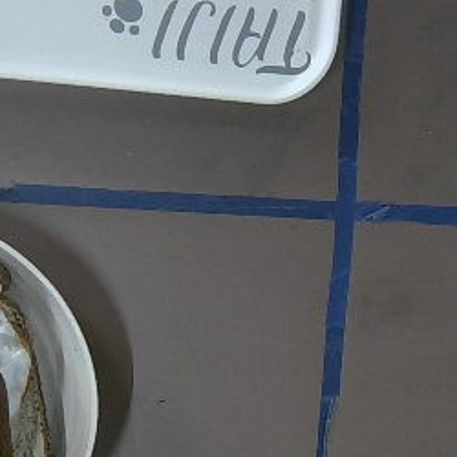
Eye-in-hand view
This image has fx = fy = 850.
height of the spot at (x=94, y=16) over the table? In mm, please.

0

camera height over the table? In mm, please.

452

